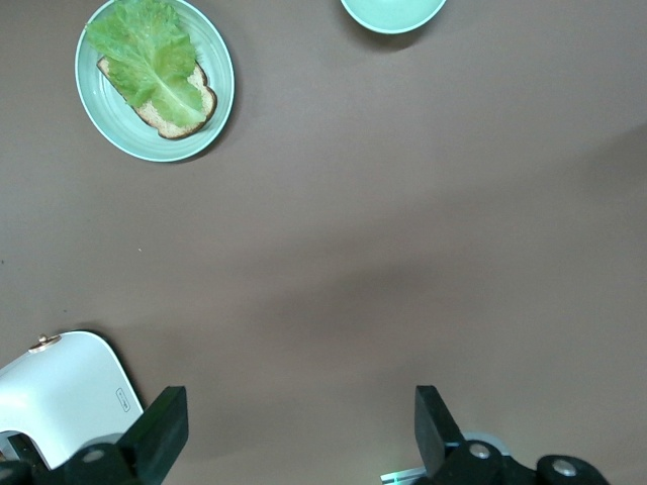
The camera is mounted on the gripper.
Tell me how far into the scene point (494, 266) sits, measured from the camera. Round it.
It's about 22 in away.

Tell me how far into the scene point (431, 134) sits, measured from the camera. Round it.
It's about 20 in away.

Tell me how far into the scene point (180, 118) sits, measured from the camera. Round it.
It's about 19 in away.

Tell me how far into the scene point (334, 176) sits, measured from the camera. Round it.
It's about 21 in away.

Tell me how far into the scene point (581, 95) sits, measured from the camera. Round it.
It's about 20 in away.

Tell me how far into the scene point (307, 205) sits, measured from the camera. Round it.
It's about 22 in away.

